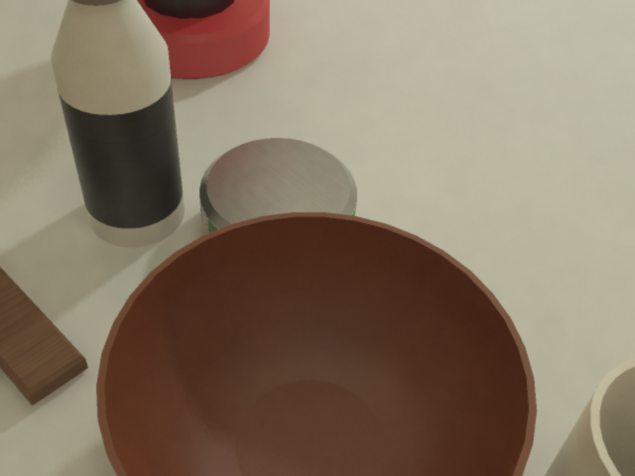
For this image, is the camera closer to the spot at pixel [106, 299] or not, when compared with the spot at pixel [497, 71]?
Yep.
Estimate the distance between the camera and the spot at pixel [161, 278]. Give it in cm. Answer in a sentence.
Seen from the camera, the spot at pixel [161, 278] lies at a depth of 32.6 centimeters.
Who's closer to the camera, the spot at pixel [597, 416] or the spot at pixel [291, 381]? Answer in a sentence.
Between the spot at pixel [291, 381] and the spot at pixel [597, 416], the nearer to the camera turns out to be the spot at pixel [597, 416].
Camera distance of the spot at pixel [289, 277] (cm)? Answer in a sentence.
From the lens, the spot at pixel [289, 277] is about 36.7 centimeters away.
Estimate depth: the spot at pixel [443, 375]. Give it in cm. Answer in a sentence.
Along the camera's viewing axis, the spot at pixel [443, 375] is 34.7 centimeters out.
